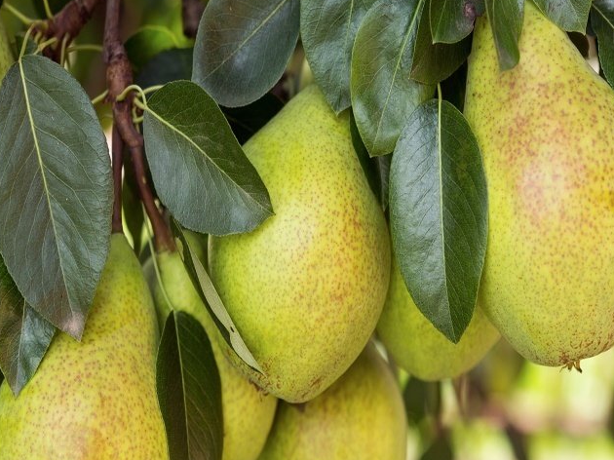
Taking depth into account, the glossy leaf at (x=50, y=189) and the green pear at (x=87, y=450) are 8.7 centimeters apart.
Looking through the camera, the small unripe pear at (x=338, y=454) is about 67.5 centimeters away.
